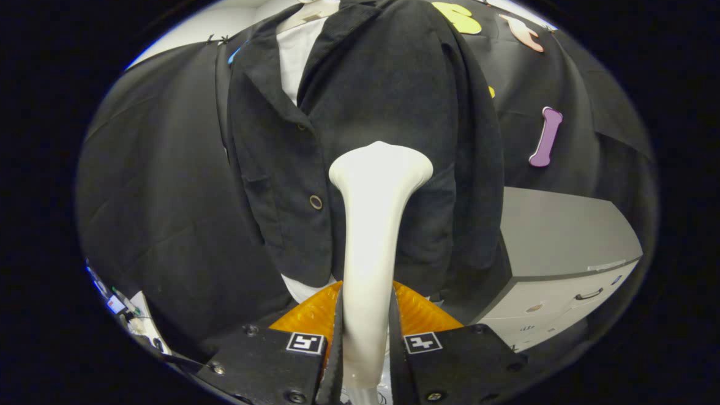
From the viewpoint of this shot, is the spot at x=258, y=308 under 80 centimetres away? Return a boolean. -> false
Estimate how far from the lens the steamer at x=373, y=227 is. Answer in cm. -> 12.8 centimetres
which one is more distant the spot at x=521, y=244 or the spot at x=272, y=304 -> the spot at x=272, y=304
